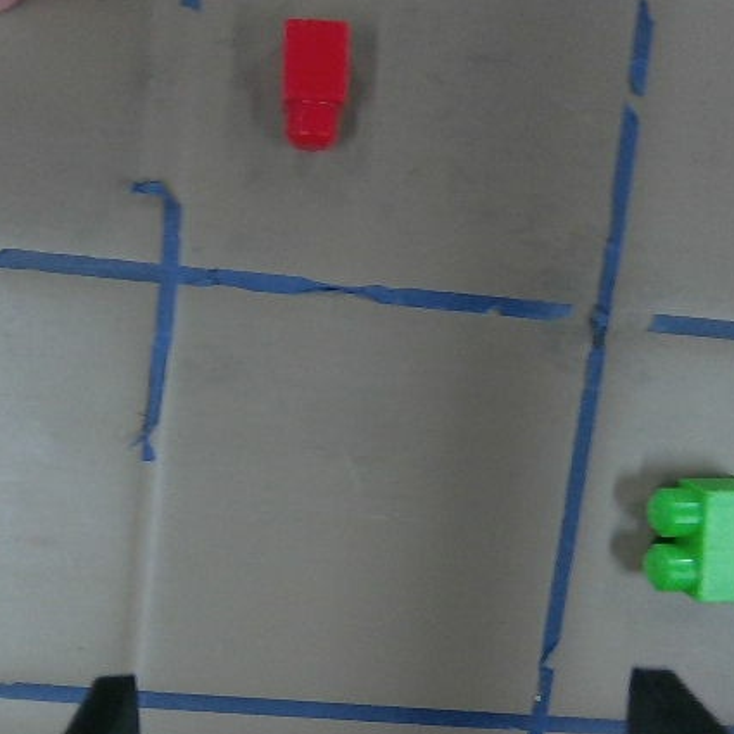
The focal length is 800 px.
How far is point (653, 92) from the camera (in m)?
0.43
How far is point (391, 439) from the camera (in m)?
0.45
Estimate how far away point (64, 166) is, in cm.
41.6
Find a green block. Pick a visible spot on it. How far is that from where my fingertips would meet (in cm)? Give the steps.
Where the fingertips would meet: pixel (378, 689), depth ≈ 16.0 cm
Green block: pixel (714, 522), depth ≈ 42.8 cm
Forward = object depth - fingertip depth = 42.8 - 16.0 = 26.8 cm
Right of the fingertips ≈ 19.9 cm
Down from the fingertips ≈ 0.7 cm
Distance = sqrt(forward^2 + right^2 + down^2) = sqrt(26.8^2 + 19.9^2 + 0.7^2) = 33.4 cm
